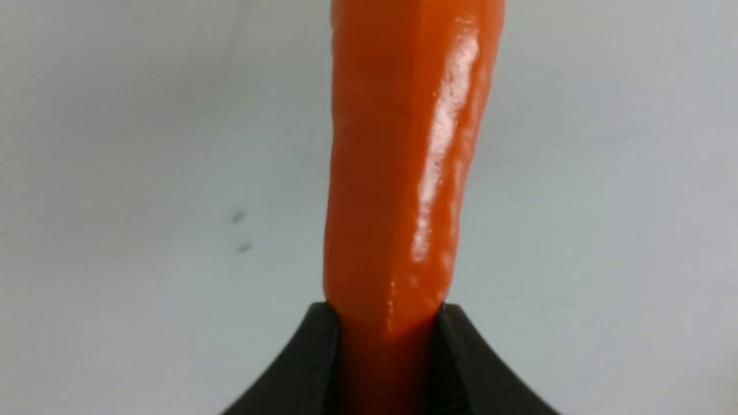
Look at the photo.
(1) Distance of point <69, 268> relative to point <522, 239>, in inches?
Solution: 6.6
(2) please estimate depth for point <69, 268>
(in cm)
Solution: 19.3
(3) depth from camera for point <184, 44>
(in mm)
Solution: 204
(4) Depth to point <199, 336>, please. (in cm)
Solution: 18.9
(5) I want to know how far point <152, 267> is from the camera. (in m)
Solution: 0.192
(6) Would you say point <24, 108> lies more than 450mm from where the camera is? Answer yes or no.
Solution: No
